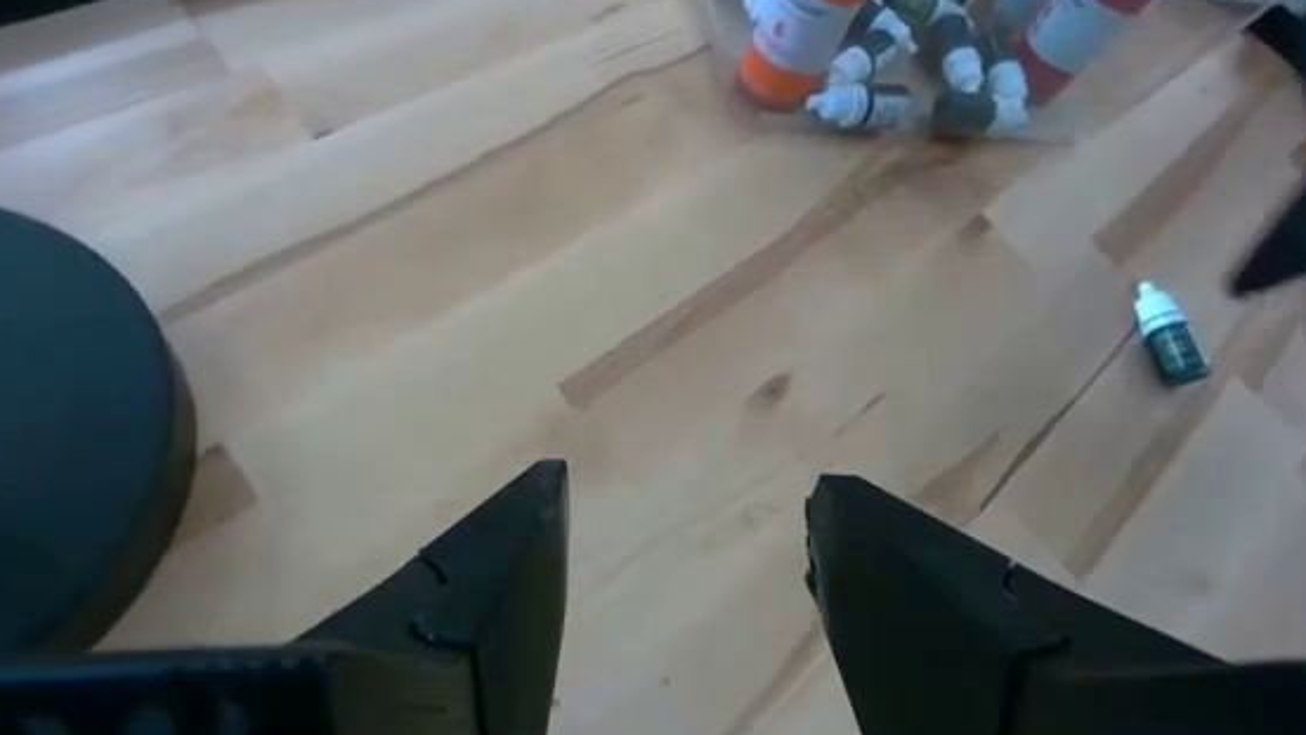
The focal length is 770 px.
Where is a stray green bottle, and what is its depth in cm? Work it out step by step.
Position in the image: (1165, 336)
Edge pixels: (1145, 283), (1188, 383)
Apparent span = √((1188 - 1145)² + (383 - 283)²) = 109 px
Physical span ≈ 5.0 cm
Depth = focal length · physical span / apparent span = 770 · 5.0 / 109 = 35.3 cm
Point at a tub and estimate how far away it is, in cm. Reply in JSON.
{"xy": [1047, 109], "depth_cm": 39.0}
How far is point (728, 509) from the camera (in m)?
0.262
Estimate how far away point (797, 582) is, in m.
0.256
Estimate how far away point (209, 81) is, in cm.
28.8
